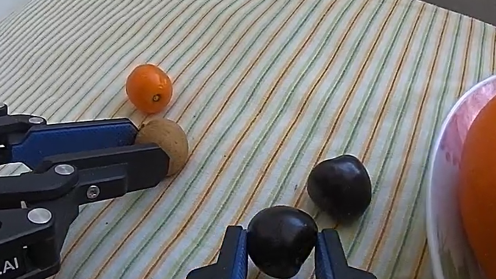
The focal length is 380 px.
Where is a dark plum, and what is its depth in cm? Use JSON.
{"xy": [280, 250], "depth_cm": 11.2}
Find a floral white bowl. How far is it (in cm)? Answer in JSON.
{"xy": [443, 246], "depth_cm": 10.3}
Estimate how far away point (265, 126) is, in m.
0.17
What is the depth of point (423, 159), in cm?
16.0
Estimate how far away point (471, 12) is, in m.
0.38
